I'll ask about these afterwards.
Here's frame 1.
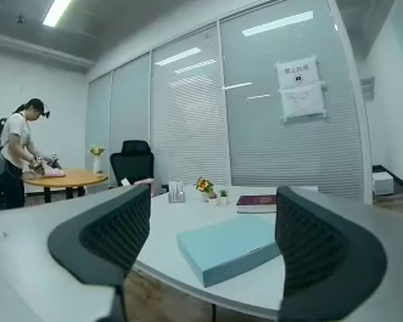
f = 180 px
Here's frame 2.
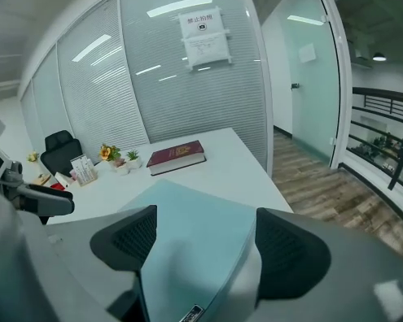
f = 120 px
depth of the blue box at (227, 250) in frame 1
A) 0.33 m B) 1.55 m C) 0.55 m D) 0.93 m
C) 0.55 m
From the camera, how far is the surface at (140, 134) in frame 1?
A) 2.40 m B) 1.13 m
A) 2.40 m
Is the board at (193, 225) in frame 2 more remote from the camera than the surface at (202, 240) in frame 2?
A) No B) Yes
B) Yes
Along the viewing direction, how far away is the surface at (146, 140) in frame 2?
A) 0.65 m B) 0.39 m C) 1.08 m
C) 1.08 m
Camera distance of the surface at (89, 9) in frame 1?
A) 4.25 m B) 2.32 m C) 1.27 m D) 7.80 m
B) 2.32 m
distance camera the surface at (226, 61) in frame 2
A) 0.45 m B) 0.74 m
B) 0.74 m
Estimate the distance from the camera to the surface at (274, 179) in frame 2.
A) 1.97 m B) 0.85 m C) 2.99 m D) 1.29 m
D) 1.29 m
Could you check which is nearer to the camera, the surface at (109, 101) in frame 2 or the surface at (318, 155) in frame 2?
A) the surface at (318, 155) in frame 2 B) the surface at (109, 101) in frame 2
B) the surface at (109, 101) in frame 2
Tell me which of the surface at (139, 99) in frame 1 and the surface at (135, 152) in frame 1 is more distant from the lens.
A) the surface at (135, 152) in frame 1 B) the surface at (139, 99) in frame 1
B) the surface at (139, 99) in frame 1
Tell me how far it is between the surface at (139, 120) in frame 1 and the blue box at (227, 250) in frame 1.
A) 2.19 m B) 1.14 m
A) 2.19 m
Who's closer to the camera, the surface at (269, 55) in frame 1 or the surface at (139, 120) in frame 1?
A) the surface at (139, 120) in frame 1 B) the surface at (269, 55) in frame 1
B) the surface at (269, 55) in frame 1
